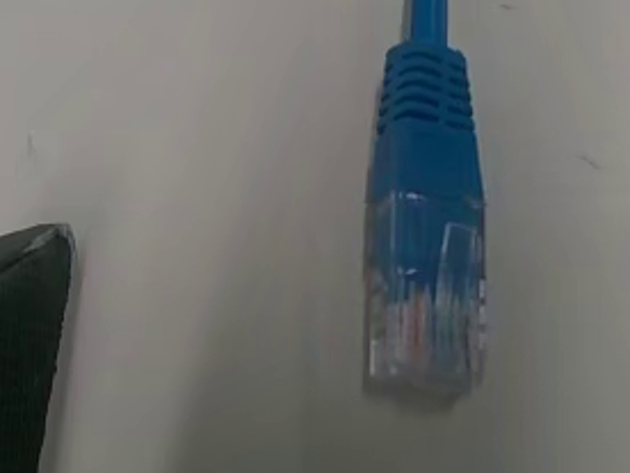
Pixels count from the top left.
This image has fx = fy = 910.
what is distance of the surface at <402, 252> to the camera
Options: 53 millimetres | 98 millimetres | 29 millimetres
98 millimetres
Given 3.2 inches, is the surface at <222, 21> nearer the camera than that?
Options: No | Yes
No
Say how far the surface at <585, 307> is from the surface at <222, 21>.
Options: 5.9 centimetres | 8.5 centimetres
5.9 centimetres
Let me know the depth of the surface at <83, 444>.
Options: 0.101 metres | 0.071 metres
0.101 metres
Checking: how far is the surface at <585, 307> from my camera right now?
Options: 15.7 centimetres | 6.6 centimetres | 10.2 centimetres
10.2 centimetres
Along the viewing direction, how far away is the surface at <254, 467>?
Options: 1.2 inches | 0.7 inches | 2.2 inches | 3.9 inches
3.9 inches
